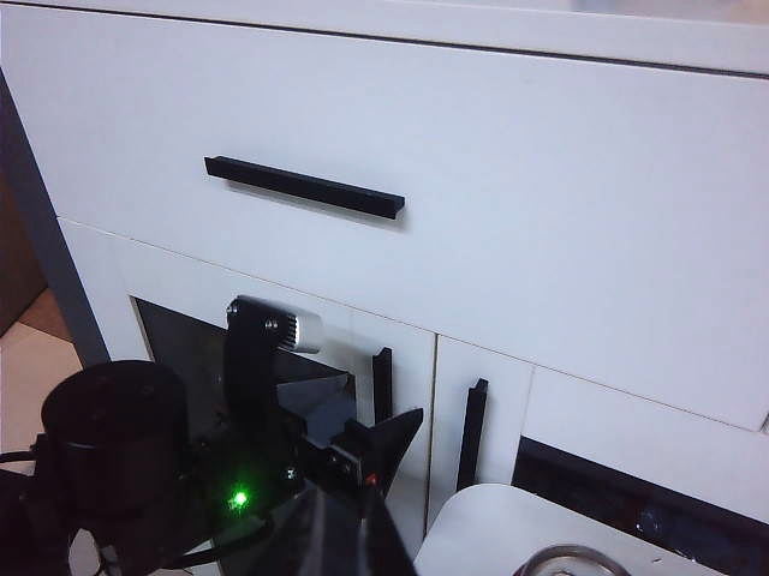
Q: In this frame rotated by 180 degrees, is the can at [567, 558] to the left or right of the horizontal black handle at [367, 201]?
a) right
b) left
A: b) left
Q: If we keep only the pixel columns to the right of the can at [567, 558]'s center, is the horizontal black handle at [367, 201]'s center kept?
a) yes
b) no
A: b) no
